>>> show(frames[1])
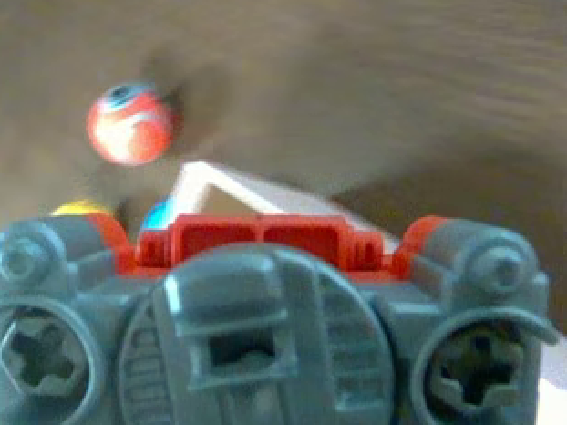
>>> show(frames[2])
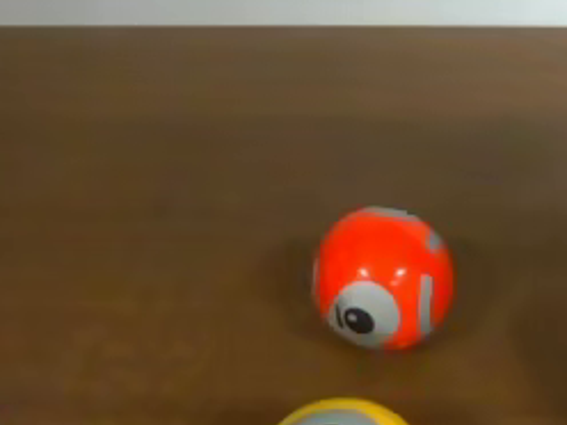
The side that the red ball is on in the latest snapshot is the right.
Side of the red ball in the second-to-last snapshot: left.
